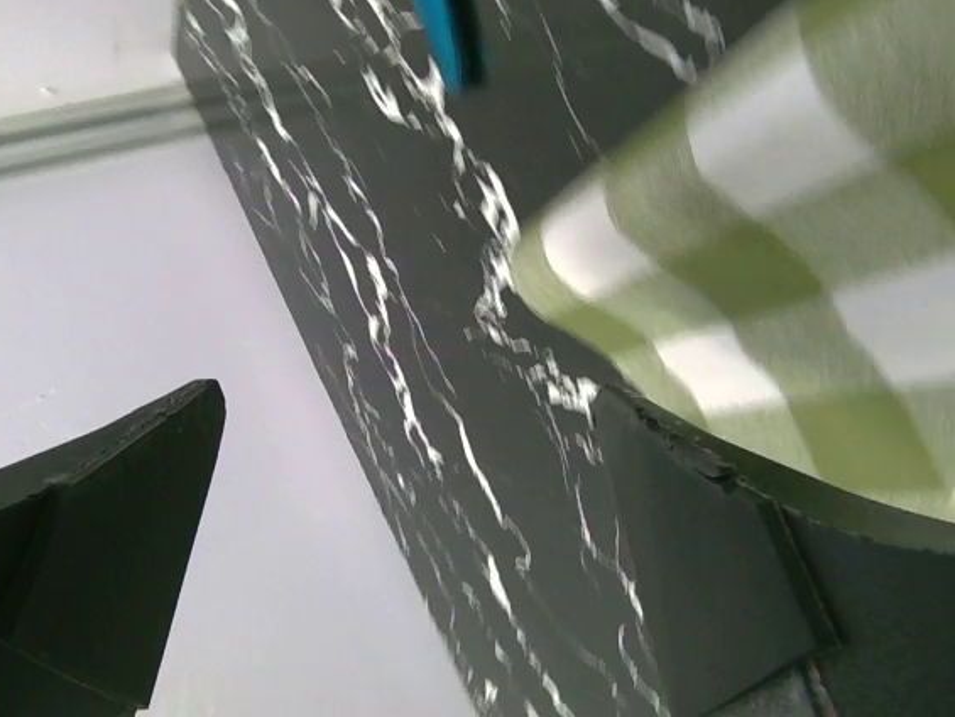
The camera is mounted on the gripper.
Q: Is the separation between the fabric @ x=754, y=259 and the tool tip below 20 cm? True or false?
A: True
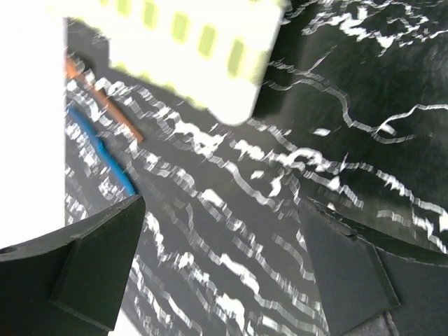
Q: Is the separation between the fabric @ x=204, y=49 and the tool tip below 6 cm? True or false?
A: False
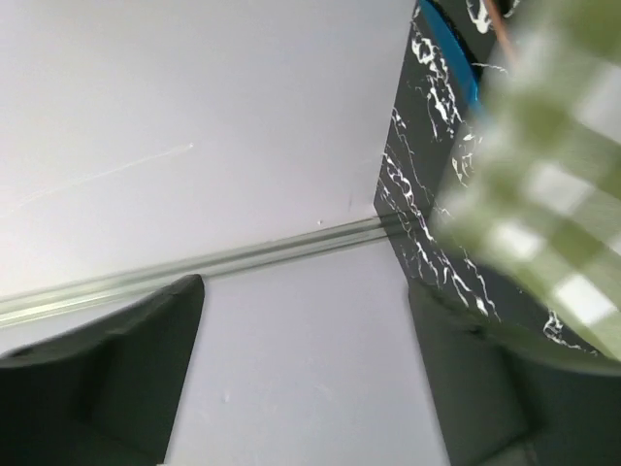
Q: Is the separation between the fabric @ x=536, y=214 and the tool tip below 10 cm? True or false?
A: False
